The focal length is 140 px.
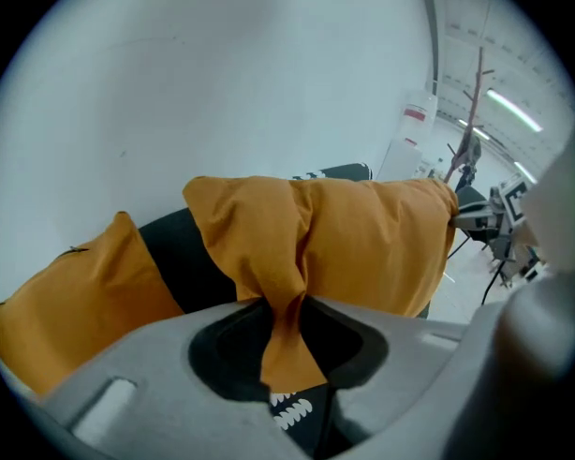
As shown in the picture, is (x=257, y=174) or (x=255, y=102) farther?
(x=257, y=174)

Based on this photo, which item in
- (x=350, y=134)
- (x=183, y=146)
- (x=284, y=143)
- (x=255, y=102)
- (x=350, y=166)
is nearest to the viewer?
(x=183, y=146)

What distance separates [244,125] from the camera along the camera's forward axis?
8.96 inches

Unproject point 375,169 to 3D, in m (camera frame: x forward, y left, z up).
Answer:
(0.941, -0.676, 0.470)

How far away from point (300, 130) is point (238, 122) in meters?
0.171

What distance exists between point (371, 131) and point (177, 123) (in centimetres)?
81.3

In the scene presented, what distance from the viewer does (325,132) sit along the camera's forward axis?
382mm

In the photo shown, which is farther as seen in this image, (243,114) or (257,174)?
(257,174)

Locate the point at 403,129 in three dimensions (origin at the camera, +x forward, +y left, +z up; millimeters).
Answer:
(807, -939, 811)

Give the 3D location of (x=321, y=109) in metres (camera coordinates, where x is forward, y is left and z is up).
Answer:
(0.317, -0.096, 0.337)

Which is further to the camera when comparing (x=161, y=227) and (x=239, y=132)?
(x=239, y=132)

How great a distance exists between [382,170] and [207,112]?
4.444 ft

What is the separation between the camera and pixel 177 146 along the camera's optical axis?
17.2 cm

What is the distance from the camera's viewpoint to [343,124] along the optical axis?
0.409m

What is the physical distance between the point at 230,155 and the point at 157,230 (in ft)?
0.637

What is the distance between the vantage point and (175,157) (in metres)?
0.179

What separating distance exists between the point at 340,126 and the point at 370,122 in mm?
285

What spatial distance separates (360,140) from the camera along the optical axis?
55.3cm

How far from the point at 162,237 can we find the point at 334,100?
55.2cm

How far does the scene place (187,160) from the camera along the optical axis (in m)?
0.196

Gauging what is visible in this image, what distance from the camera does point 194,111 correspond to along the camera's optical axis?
0.157 meters

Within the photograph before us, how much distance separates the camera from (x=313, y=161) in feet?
1.394

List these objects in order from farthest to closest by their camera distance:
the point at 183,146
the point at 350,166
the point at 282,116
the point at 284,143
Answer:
the point at 350,166 → the point at 284,143 → the point at 282,116 → the point at 183,146
